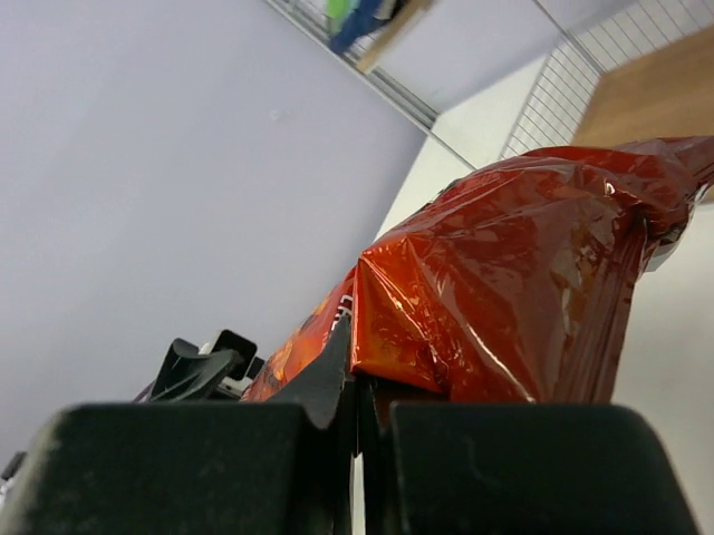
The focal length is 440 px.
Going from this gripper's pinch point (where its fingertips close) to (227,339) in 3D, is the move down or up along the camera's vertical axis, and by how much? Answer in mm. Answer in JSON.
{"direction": "down", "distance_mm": 46}

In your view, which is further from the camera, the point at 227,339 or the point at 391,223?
the point at 391,223

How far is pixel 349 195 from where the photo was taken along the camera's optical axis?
34.24 inches

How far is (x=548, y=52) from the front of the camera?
64.9 cm

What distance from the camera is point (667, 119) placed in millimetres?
367

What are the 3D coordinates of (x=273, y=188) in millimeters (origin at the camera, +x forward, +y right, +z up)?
(809, -162, 154)

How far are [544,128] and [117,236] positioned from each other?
66.0cm

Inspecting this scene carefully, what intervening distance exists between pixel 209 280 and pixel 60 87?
378 mm

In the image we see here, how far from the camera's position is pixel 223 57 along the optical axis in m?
0.774

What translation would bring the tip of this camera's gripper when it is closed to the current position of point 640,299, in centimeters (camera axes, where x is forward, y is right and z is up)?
(16.8, 20.7, 0.0)

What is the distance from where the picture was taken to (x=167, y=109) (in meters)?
0.738

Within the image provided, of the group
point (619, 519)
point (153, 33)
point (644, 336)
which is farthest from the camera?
point (153, 33)

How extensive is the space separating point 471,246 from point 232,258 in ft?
2.350

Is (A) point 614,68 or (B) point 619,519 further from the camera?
(A) point 614,68

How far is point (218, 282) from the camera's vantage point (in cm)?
76.9

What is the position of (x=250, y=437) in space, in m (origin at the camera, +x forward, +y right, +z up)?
(0.033, -0.008, -0.012)

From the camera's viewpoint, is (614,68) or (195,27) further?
(195,27)

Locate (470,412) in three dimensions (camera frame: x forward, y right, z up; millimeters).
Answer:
(34, 8, -11)

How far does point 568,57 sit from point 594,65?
0.283 feet

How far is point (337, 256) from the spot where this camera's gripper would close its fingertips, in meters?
0.712

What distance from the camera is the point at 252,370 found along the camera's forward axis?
43.1 centimetres

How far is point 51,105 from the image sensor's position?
0.674 metres

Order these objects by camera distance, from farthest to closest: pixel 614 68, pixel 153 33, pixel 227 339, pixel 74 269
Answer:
1. pixel 153 33
2. pixel 74 269
3. pixel 614 68
4. pixel 227 339

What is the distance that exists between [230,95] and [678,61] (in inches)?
26.11

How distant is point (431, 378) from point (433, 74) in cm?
82.5

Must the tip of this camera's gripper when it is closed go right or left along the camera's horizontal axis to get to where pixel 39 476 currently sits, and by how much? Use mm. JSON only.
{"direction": "left", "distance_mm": 21}

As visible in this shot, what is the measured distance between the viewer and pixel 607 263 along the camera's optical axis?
121 millimetres
